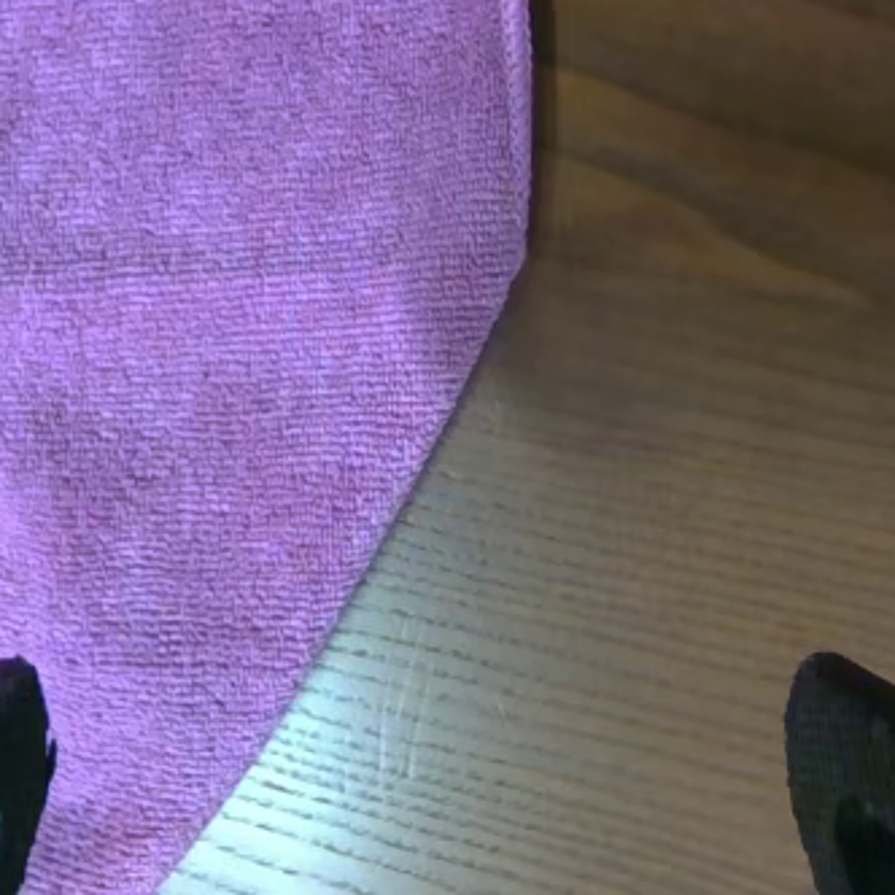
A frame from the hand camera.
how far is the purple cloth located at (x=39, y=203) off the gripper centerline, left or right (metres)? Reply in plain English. The lateral move that lines the hand up with the purple cloth located at (x=39, y=203) is 0.076 metres to the left.
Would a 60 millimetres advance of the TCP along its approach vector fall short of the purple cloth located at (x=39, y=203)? Yes.
